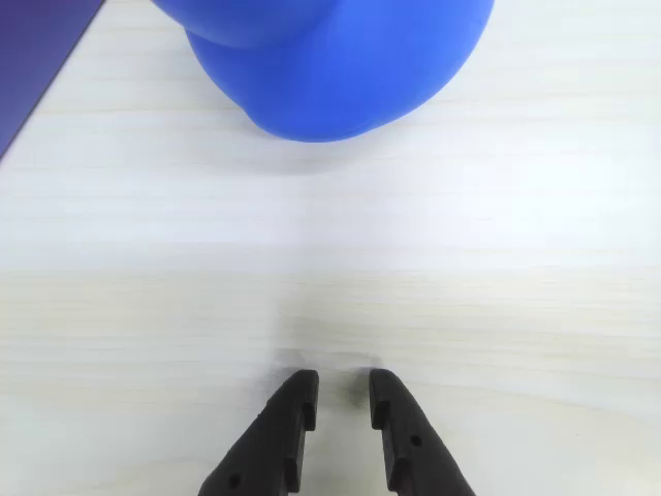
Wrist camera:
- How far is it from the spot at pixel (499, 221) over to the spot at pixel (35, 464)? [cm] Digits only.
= 17
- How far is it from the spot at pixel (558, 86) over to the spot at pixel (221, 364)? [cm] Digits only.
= 13
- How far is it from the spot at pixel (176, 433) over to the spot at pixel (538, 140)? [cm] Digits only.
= 15
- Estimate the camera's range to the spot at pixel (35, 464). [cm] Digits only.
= 13
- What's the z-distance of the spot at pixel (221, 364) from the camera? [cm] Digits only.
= 12
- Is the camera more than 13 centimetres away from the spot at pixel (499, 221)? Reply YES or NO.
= NO
